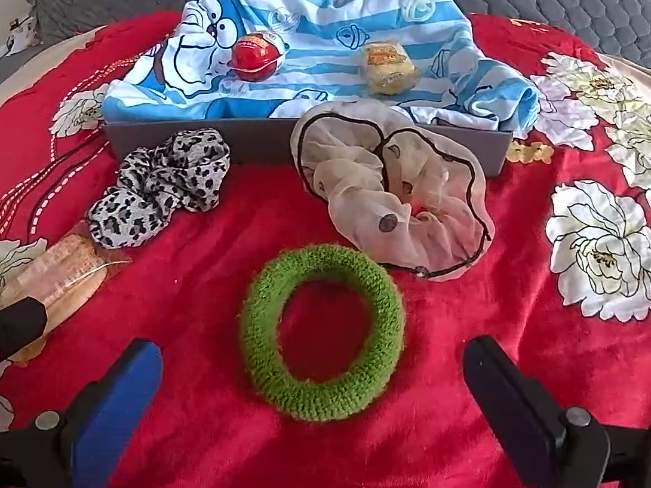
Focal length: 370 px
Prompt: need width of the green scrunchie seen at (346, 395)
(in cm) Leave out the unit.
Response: 6.7

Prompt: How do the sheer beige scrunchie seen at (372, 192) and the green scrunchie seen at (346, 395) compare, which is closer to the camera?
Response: green scrunchie

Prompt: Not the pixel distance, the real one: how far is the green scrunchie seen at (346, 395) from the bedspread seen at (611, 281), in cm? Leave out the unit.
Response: 16.4

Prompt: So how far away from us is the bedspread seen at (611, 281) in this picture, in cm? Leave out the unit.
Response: 15.8

